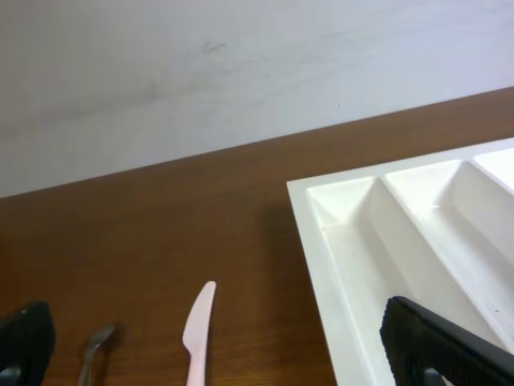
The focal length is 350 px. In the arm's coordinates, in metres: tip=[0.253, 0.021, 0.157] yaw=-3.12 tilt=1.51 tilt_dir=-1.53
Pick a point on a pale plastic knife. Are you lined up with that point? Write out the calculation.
Pale plastic knife: at (194, 338)
Where the gripper would land, going straight down: below the picture
Offset right in the picture ≈ -0.061 m
Offset up in the picture ≈ 0.125 m
Picture right, in the arm's axes = (cos(yaw), sin(yaw)) = (cos(-3.12), sin(-3.12)) = (-1.000, -0.022)
Picture up, in the arm's axes = (-sin(yaw), cos(yaw)) = (0.022, -1.000)
Move = offset right × picture right + offset up × picture up = -0.061 × (-1.000, -0.022) + 0.125 × (0.022, -1.000) = (0.064, -0.124) m
New position = tip + move = (0.253, 0.021) + (0.064, -0.124) = (0.317, -0.103) m
Distance to move = √(0.064² + (-0.124)²) = 0.140 m
Lined up (within 0.02 m)? 0.140 ≥ 0.02, so no
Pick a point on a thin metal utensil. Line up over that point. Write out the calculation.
Thin metal utensil: at (99, 338)
Where the gripper would land, going straight down: below the picture
Offset right in the picture ≈ -0.149 m
Offset up in the picture ≈ 0.137 m
Picture right, in the arm's axes = (cos(yaw), sin(yaw)) = (cos(-3.12), sin(-3.12)) = (-1.000, -0.022)
Picture up, in the arm's axes = (-sin(yaw), cos(yaw)) = (0.022, -1.000)
Move = offset right × picture right + offset up × picture up = -0.149 × (-1.000, -0.022) + 0.137 × (0.022, -1.000) = (0.152, -0.134) m
New position = tip + move = (0.253, 0.021) + (0.152, -0.134) = (0.405, -0.113) m
Distance to move = √(0.152² + (-0.134)²) = 0.203 m
Lined up to begin with (within 0.02 m)? 0.203 ≥ 0.02, so no
